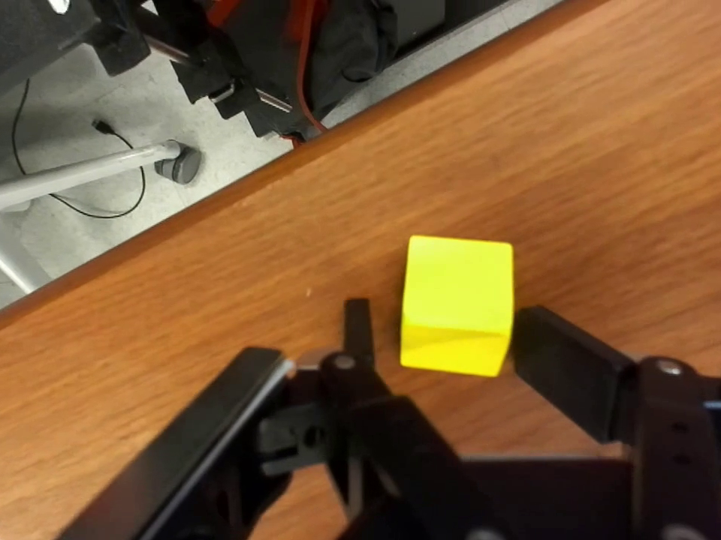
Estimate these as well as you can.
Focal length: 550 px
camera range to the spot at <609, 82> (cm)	14.7
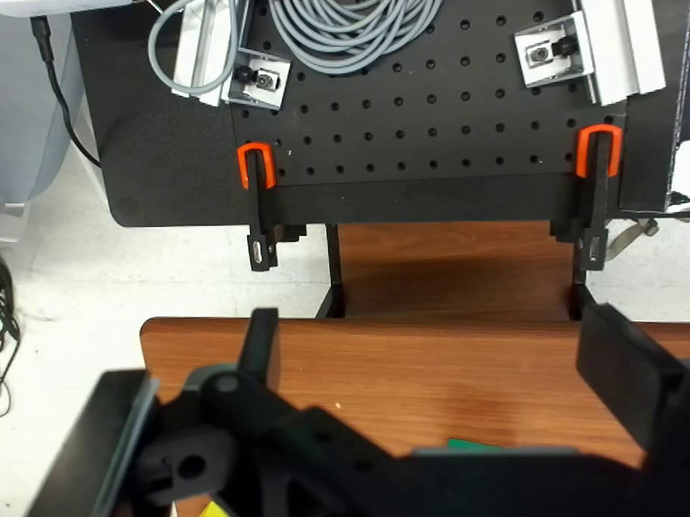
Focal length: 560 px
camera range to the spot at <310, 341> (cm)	49.3
